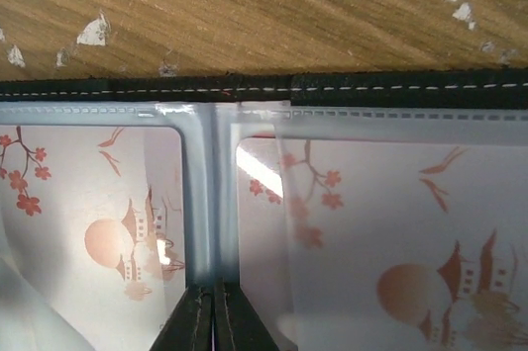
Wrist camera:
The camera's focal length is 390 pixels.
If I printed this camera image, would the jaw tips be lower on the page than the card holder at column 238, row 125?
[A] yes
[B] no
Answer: A
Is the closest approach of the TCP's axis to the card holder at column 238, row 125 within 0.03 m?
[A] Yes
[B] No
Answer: B
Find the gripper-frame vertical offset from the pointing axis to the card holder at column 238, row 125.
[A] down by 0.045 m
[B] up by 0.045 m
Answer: B
